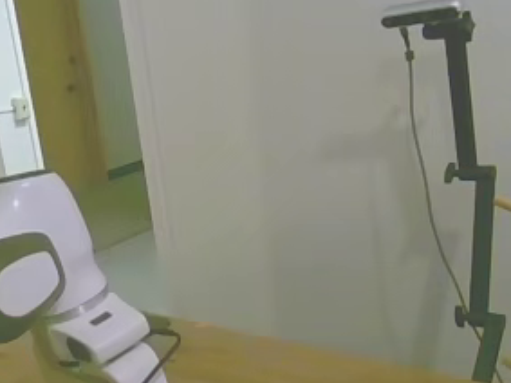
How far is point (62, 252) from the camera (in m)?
0.652
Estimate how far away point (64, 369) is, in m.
0.747
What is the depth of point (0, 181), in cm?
64.6
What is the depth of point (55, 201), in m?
0.651
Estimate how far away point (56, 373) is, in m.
0.763
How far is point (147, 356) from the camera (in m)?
0.656
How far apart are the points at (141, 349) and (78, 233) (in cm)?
12.3
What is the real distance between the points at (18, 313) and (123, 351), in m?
0.106
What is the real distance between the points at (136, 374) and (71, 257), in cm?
12.3
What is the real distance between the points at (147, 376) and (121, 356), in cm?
2.9
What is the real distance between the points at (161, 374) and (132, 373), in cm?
3.0
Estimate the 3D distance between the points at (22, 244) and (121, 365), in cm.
14.2
